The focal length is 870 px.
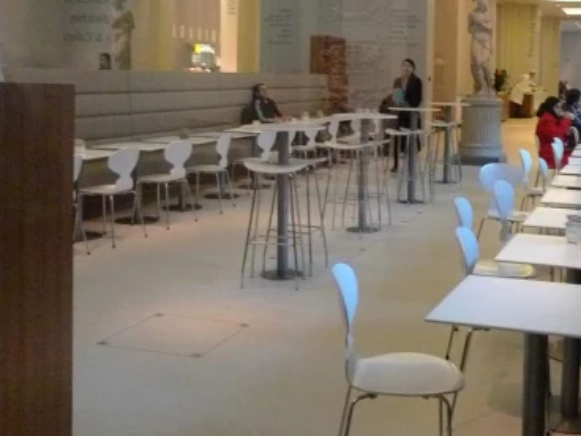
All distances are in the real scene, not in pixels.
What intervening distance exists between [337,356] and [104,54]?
6363 millimetres

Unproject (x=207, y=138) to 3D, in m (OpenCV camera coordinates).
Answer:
(-0.93, -0.92, 10.01)

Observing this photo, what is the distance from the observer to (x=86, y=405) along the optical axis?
4.02 metres

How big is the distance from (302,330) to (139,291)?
140 cm

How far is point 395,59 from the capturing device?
15.0 metres

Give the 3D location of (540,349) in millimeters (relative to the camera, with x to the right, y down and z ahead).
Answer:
(818, 433, 2812)

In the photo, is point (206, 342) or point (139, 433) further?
point (206, 342)

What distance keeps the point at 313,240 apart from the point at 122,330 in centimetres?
283

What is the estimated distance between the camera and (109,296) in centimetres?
582

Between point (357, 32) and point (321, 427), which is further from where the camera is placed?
point (357, 32)

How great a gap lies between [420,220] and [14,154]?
622cm

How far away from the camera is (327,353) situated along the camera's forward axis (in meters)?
4.62

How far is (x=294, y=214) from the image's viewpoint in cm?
754

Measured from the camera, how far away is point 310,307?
18.1ft

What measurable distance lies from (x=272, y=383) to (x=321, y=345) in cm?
62

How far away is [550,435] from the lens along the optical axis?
3.53 meters

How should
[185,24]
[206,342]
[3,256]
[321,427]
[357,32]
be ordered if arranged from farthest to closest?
[357,32]
[185,24]
[206,342]
[321,427]
[3,256]

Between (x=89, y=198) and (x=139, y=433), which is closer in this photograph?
(x=139, y=433)

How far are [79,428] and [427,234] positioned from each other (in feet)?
15.3

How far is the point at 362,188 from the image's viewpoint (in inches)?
317

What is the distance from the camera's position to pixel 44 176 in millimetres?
2968

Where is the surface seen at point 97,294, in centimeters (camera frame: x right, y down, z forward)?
(-123, 48, 587)

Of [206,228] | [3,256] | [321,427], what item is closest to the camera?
[3,256]
